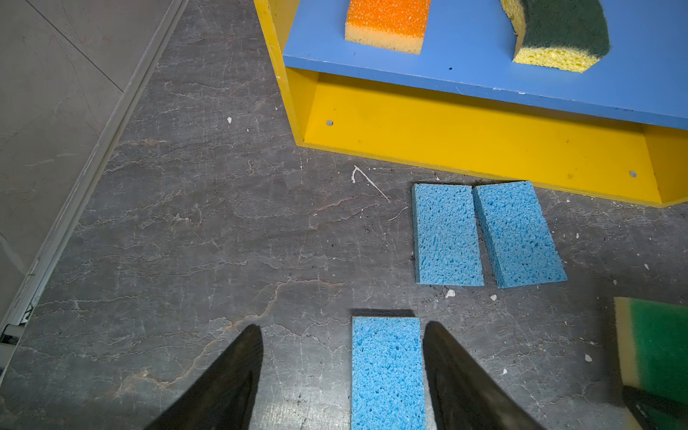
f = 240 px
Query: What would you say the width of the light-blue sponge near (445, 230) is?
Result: 7.8 cm
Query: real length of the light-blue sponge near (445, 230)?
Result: 11.8 cm
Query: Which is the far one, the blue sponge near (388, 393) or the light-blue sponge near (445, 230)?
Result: The light-blue sponge
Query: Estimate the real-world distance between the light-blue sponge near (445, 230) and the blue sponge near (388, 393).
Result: 17.9 cm
